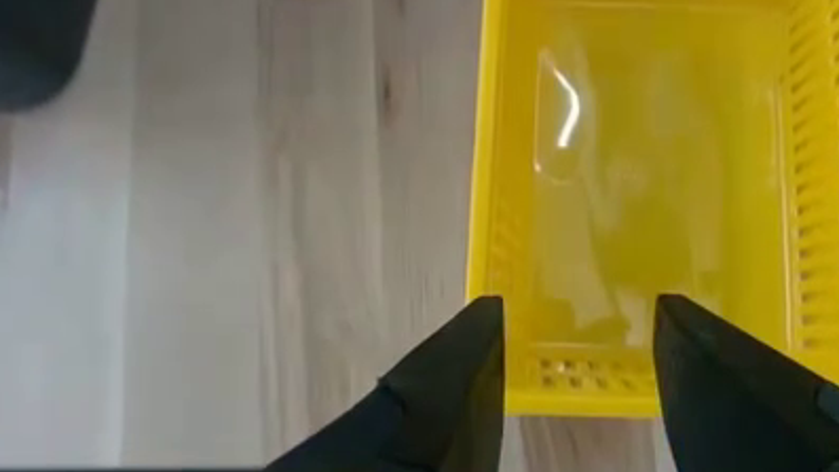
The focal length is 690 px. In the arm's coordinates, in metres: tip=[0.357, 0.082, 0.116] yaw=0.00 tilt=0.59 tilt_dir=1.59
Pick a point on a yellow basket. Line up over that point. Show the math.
Yellow basket: at (696, 155)
Going straight down, the gripper lands at: (560, 355)
Offset right in the picture ≈ 0.050 m
Offset up in the picture ≈ 0.070 m
Picture right, in the arm's axes = (cos(yaw), sin(yaw)) = (cos(0.00), sin(0.00)) = (1.000, 0.000)
Picture up, in the arm's axes = (-sin(yaw), cos(yaw)) = (0.000, 1.000)
Move = offset right · picture right + offset up · picture up = 0.050 · (1.000, 0.000) + 0.070 · (0.000, 1.000) = (0.050, 0.070) m
Target = tip + move = (0.357, 0.082) + (0.050, 0.070) = (0.407, 0.152) m
Length of the move = √(0.050² + 0.070²) = 0.086 m
Lined up to begin with (within 0.02 m)? 0.086 ≥ 0.02, so no
